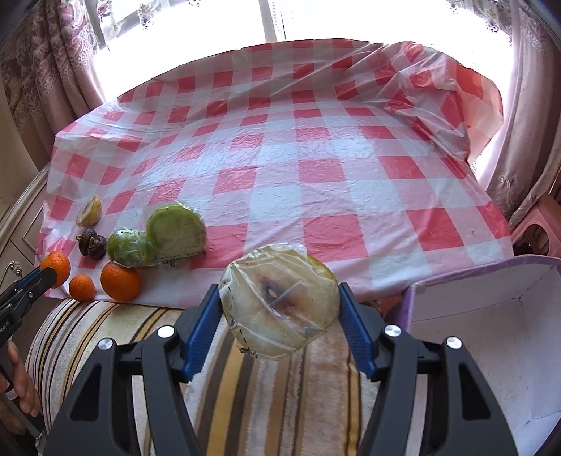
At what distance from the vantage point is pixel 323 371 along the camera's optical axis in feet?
0.44

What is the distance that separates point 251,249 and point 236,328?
0.383 ft

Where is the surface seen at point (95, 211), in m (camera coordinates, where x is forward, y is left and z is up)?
(0.285, 0.318, 0.031)

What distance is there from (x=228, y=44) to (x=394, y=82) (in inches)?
22.43

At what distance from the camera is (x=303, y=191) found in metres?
0.26

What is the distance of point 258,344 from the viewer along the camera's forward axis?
95 mm

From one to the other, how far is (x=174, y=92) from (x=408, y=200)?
66.7 centimetres

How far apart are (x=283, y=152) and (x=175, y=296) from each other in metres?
0.25

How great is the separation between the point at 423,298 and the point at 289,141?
297 mm

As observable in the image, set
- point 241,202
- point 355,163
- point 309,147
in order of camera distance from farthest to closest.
1. point 309,147
2. point 355,163
3. point 241,202

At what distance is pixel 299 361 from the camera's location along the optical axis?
0.14 m

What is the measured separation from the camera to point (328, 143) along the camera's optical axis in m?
0.33

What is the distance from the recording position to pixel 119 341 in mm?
138

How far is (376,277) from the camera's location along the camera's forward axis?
0.17 m

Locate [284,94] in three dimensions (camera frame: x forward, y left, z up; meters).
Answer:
(0.508, -0.011, 0.348)

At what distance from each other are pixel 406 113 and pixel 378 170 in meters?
0.21

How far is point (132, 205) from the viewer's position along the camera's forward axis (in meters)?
0.30

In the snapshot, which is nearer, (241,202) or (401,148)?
(241,202)

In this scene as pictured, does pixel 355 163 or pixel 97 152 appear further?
pixel 97 152

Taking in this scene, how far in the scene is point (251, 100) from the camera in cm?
51.8

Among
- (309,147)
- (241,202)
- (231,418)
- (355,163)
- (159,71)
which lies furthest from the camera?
(159,71)

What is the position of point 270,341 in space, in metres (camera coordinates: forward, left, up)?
(0.095, 0.005, -0.053)

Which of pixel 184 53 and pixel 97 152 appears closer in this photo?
pixel 97 152
